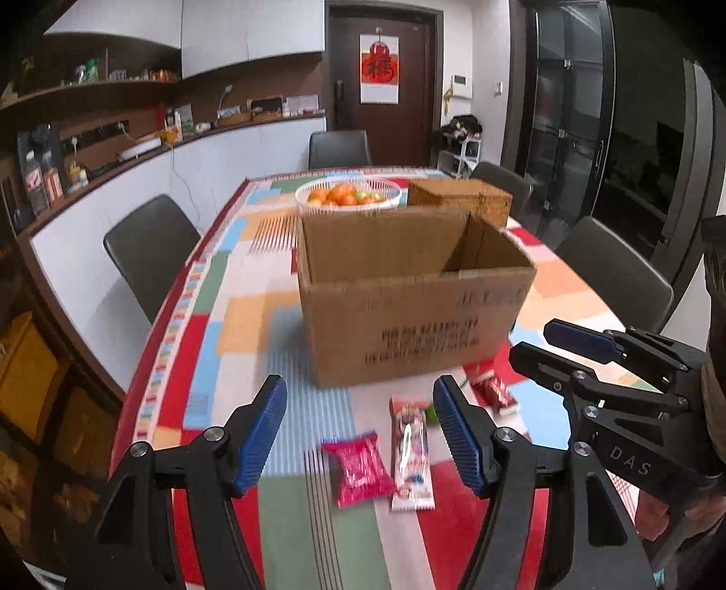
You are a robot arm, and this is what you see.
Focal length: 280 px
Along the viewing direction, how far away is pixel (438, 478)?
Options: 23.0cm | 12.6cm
23.0cm
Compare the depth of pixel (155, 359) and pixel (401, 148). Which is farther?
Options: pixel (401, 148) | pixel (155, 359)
pixel (401, 148)
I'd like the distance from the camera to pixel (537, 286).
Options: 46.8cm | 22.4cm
46.8cm
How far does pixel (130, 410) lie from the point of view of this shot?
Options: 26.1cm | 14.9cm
26.1cm
